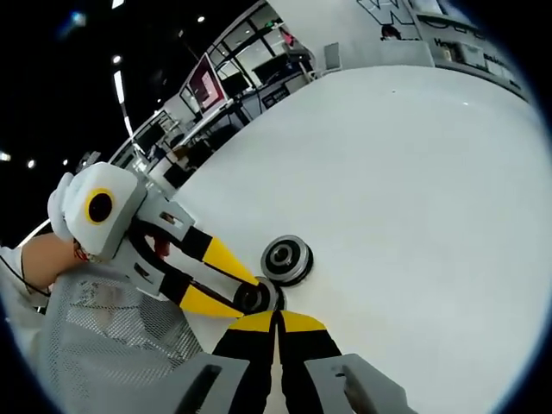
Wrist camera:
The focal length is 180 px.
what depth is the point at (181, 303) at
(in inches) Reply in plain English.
Around 4.6 inches.
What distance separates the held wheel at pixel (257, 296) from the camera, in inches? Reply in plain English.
Estimated at 5.3 inches.
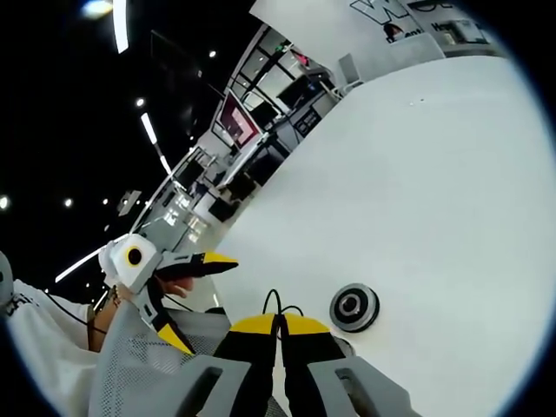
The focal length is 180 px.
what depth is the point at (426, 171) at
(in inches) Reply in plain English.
Around 6.9 inches.
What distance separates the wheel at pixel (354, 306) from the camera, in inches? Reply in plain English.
Estimated at 5.2 inches.
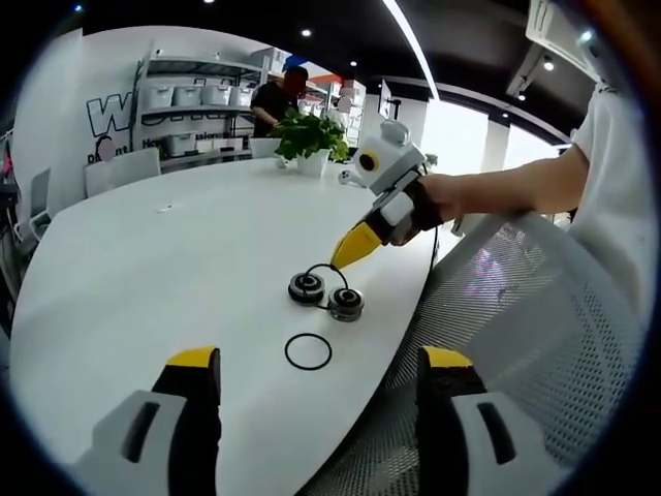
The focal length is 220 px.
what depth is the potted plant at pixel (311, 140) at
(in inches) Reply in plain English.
Around 32.6 inches.
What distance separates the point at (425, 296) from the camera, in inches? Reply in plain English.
Estimated at 12.4 inches.
